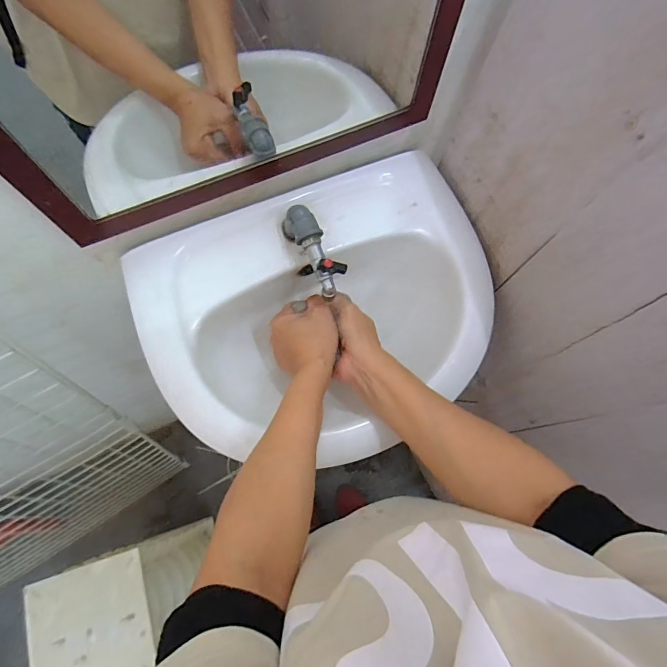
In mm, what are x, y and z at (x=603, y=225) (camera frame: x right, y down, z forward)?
(250, -100, 383)

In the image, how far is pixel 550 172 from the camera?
411mm

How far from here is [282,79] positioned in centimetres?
60.8

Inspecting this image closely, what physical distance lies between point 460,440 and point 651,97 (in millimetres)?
304

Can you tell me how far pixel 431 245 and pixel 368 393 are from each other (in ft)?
0.699

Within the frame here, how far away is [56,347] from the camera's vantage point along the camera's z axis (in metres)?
0.627

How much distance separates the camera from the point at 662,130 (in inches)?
12.16

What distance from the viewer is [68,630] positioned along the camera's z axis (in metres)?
0.718

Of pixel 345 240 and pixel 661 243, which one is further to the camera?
pixel 345 240

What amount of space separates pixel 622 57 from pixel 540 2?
0.310ft

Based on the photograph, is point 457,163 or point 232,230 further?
point 457,163

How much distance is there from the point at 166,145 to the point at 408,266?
0.420 meters

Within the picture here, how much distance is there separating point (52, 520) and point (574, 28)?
1.237 meters

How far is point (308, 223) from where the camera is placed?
1.514 ft

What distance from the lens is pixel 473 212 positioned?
1.819 ft

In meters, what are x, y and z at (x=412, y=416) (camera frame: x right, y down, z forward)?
(0.079, 0.083, 0.412)

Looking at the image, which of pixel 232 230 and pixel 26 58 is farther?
pixel 26 58

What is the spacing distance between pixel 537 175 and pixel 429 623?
0.413 m

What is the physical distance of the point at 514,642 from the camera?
0.546 ft

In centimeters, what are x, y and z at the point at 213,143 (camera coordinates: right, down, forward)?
(-16.8, -26.7, 56.7)

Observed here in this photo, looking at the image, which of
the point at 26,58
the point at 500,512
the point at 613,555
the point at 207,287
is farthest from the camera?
the point at 26,58

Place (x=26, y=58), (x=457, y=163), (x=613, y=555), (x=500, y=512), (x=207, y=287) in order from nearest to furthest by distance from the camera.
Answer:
1. (x=613, y=555)
2. (x=500, y=512)
3. (x=207, y=287)
4. (x=457, y=163)
5. (x=26, y=58)

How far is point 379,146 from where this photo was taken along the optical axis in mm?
539
